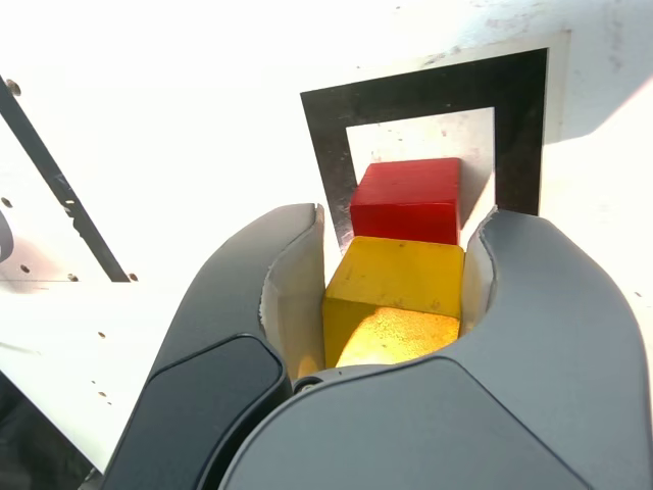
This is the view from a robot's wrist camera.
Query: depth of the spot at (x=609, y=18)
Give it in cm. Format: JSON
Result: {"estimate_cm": 13.0}
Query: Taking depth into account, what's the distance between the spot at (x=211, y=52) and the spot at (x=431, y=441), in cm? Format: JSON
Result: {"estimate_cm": 17.9}
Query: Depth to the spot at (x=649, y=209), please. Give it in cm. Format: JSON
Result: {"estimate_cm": 16.0}
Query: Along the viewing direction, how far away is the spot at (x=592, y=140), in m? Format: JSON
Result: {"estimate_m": 0.152}
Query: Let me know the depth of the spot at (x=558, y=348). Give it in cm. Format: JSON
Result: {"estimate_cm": 6.3}
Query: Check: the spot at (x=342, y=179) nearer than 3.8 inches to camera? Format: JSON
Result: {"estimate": false}
